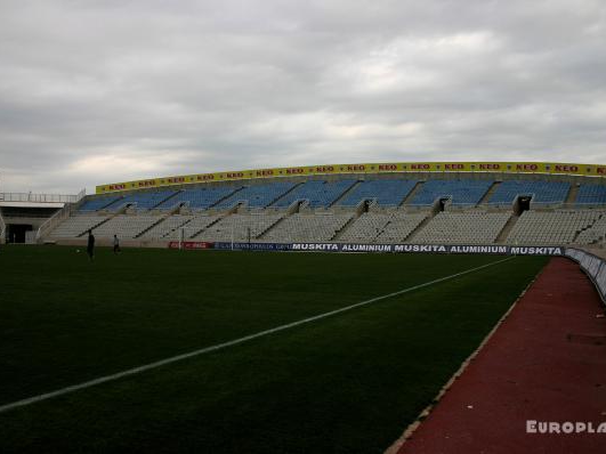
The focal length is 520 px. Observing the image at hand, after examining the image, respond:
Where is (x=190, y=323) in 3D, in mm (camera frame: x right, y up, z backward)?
(-1985, -1694, -9181)

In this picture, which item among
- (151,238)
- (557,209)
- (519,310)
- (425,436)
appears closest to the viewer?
(425,436)

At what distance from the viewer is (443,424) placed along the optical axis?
4.49 meters

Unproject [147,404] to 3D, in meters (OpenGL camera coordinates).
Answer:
(-1.42, -1.63, -4.79)

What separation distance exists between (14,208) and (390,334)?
7833 cm

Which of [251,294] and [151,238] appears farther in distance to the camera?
[151,238]

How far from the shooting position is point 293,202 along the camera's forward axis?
67.9 m

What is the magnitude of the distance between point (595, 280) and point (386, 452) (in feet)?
55.2

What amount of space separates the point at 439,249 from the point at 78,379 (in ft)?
144

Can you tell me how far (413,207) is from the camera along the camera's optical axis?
199ft

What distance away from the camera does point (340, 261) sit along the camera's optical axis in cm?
3141

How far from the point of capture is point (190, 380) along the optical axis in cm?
562

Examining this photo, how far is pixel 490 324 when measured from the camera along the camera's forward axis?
9636 millimetres

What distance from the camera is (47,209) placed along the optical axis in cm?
7738

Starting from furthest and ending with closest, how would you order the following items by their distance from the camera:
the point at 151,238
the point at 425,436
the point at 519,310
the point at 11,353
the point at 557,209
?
the point at 151,238, the point at 557,209, the point at 519,310, the point at 11,353, the point at 425,436

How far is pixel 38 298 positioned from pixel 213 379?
8.41 m

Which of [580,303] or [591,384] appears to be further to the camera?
[580,303]

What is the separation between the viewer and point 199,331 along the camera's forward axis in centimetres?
843

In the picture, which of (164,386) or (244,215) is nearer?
(164,386)

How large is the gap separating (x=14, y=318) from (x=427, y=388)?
750cm

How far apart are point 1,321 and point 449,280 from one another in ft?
47.3

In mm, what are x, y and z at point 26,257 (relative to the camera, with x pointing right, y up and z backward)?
(-16765, -1837, -31695)

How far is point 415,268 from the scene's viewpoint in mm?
25096
